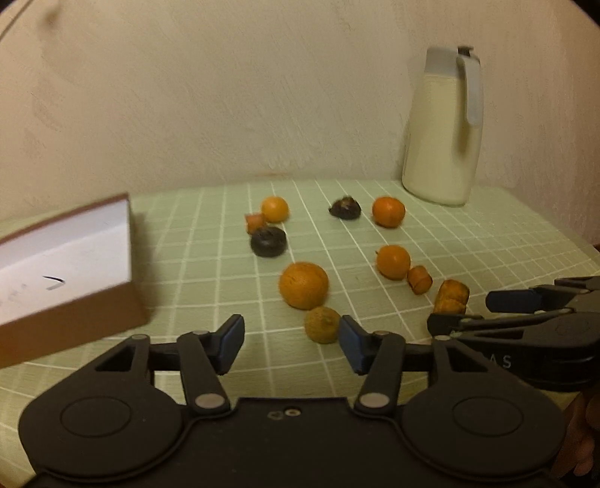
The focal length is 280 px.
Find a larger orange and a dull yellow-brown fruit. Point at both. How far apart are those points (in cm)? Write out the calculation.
Larger orange: at (388, 209), depth ≈ 32.8 cm
Dull yellow-brown fruit: at (321, 322), depth ≈ 18.9 cm
Offset across the image ≈ 14.1 cm
Depth offset = 32.8 − 18.9 = 13.9 cm
Distance = √(offset across the image² + depth offset²) = √(14.1² + 13.9²) = 19.8 cm
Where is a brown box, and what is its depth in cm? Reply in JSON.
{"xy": [67, 282], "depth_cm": 23.3}
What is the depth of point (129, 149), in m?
0.400
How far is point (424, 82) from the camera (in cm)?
35.2
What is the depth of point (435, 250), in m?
0.307
